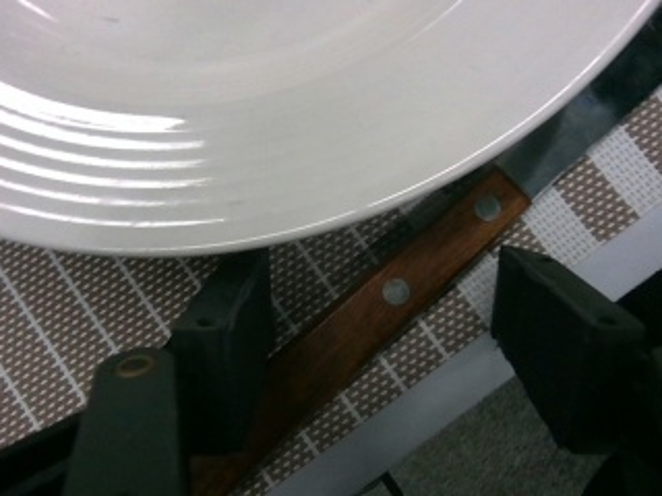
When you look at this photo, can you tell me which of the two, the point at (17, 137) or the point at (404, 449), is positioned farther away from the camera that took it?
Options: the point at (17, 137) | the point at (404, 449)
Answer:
the point at (404, 449)
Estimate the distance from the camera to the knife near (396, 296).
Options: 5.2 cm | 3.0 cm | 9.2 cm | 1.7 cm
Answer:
9.2 cm
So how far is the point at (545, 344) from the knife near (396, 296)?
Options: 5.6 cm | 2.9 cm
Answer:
2.9 cm
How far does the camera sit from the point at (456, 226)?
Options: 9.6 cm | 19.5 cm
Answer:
9.6 cm
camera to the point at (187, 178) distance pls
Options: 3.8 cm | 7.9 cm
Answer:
7.9 cm
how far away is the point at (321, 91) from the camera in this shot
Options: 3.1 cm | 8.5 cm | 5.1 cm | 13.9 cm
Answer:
8.5 cm
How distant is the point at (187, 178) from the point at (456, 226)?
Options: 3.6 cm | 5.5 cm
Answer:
5.5 cm
